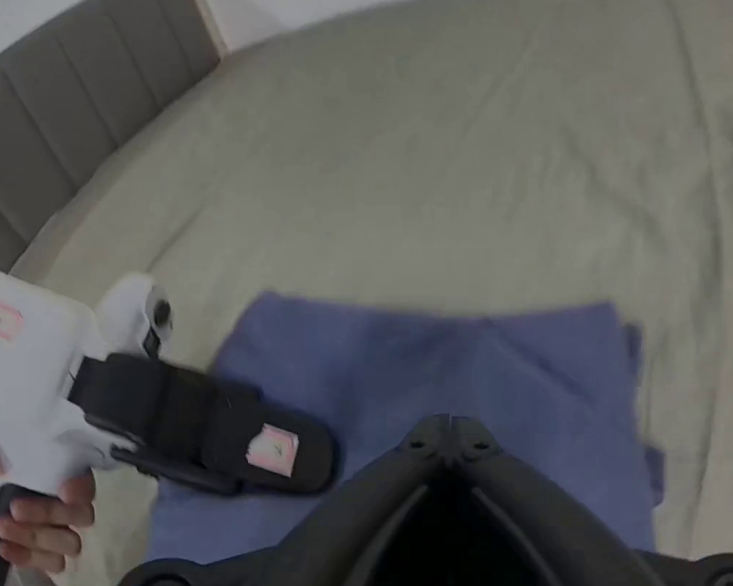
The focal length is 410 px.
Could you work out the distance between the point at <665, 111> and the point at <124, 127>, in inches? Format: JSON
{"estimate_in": 41.5}

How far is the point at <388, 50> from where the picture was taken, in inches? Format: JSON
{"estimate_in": 23.6}

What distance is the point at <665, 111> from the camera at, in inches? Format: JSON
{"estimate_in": 11.4}

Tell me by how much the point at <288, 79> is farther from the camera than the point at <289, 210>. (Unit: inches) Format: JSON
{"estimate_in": 11.4}

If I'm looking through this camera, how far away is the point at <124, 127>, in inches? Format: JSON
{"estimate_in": 33.2}

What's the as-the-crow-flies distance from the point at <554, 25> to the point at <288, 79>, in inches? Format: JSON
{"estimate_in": 18.1}

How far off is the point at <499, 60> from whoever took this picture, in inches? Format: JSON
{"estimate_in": 17.8}

